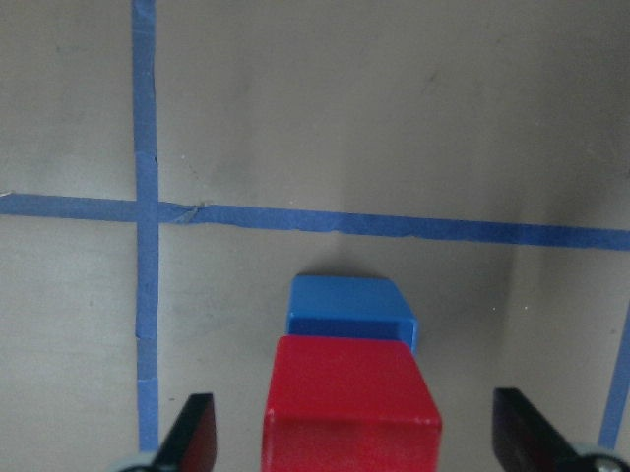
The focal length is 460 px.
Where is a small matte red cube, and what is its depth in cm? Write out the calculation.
Location: (350, 407)
Edge pixels: (267, 403), (434, 403)
Apparent size = 434 - 267 = 167 px
Actual size ≈ 4.9 cm
Depth = focal length * actual size / apparent size = 460 * 4.9 / 167 = 13.5 cm
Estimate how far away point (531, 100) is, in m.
0.202
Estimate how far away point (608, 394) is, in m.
0.233
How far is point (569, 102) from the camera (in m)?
0.203
